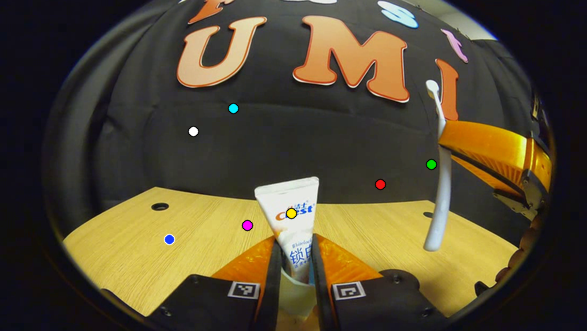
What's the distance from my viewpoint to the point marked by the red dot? ~55.6 cm
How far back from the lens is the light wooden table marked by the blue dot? ~26.9 cm
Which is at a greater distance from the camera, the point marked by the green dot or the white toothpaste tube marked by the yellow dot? the point marked by the green dot
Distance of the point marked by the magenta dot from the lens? ~40.4 cm
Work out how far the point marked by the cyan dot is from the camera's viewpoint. ~47.6 cm
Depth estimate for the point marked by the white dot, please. ~48.6 cm
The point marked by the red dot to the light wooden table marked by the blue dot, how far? ~66.4 cm
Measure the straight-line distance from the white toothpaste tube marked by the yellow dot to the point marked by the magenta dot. ~34.6 cm
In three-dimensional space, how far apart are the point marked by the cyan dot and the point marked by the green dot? ~79.8 cm
